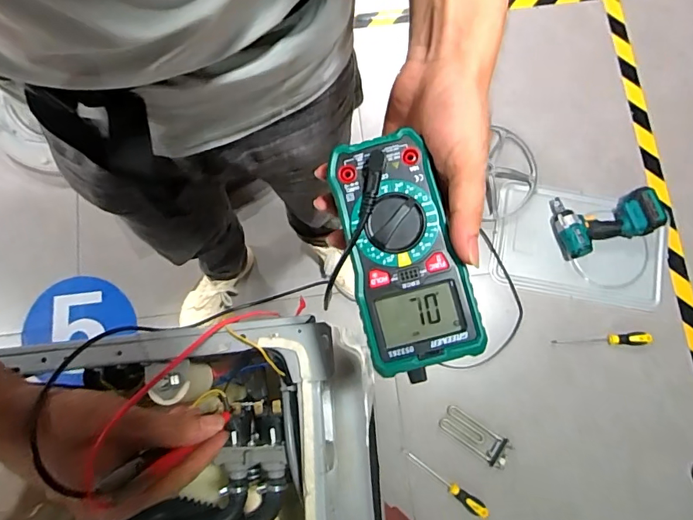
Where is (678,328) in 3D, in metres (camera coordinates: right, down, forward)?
(0.829, 0.170, 1.103)

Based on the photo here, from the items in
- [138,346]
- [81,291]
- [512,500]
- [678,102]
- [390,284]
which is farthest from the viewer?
[678,102]

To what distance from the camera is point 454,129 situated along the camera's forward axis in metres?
0.242

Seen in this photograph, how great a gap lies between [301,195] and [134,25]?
39.7 centimetres

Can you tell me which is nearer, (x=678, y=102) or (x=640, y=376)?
(x=640, y=376)

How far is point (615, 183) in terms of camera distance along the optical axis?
1183 mm

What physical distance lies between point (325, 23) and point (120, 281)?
3.502ft

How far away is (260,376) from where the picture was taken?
453 millimetres

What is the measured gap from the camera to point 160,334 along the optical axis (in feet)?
1.236

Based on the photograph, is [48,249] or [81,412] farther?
[48,249]

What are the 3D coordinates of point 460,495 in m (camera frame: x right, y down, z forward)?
(0.271, 0.555, 1.060)

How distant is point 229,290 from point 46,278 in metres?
0.502

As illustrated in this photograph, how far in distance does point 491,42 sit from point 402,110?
0.206 ft

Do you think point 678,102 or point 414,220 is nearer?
point 414,220

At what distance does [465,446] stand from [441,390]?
0.462ft

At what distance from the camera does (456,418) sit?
1.101 meters

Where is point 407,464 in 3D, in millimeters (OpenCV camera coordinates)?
(150, 498, 1099)

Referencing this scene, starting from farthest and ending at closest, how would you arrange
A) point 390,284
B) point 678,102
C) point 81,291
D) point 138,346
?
point 678,102, point 81,291, point 138,346, point 390,284

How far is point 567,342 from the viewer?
1.132 m

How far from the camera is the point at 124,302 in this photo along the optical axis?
1.199m

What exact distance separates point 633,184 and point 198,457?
1247mm

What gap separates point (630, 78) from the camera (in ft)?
3.983

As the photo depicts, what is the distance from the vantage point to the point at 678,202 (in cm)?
124.9
